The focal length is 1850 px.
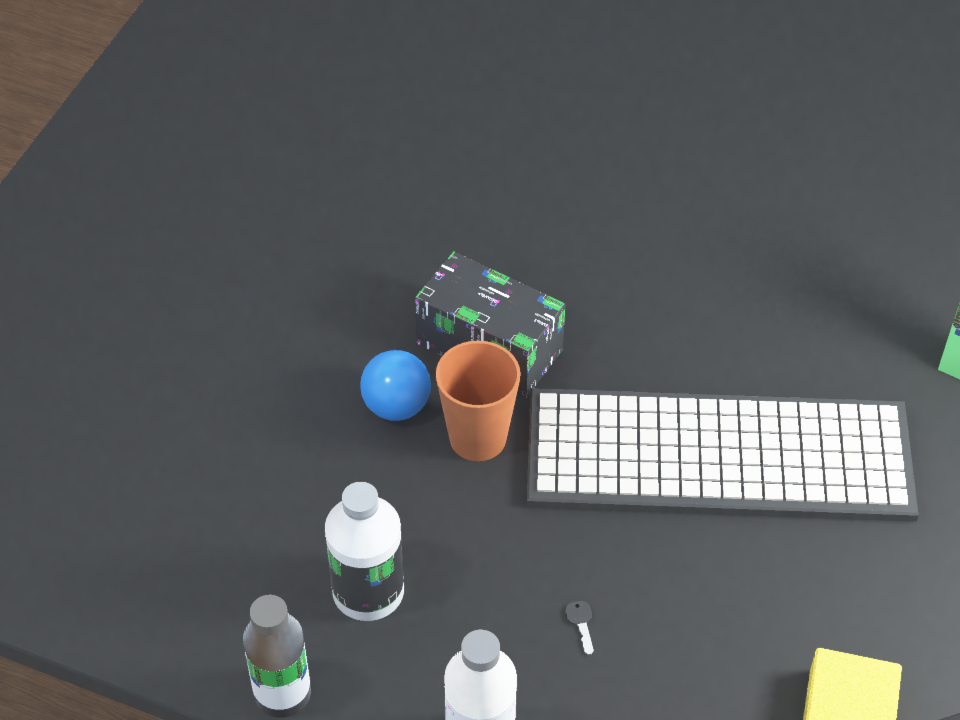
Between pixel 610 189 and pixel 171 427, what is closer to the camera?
pixel 171 427

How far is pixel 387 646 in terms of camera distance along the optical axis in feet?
5.319

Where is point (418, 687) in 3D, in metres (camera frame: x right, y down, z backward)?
(-0.053, 0.282, -1.597)

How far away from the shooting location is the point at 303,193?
1.953m

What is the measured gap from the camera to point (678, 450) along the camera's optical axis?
1.734 metres

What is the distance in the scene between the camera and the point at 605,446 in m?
1.733

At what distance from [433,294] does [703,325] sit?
0.277 metres

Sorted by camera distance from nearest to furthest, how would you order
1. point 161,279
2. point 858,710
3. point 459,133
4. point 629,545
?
1. point 858,710
2. point 629,545
3. point 161,279
4. point 459,133

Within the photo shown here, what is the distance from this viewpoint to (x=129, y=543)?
5.531ft

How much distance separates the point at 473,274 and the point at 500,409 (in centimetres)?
17.6

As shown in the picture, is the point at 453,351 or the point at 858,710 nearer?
the point at 858,710

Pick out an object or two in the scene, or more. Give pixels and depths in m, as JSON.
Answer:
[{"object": "cup", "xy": [478, 384], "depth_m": 1.740}]

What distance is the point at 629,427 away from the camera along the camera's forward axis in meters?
1.749

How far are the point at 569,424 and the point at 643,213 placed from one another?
297mm

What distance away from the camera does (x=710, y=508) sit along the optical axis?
1.698 meters

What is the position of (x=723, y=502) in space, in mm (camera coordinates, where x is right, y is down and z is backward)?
(223, 131, -1698)

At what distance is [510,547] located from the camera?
1.684m

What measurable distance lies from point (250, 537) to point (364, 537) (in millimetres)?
181
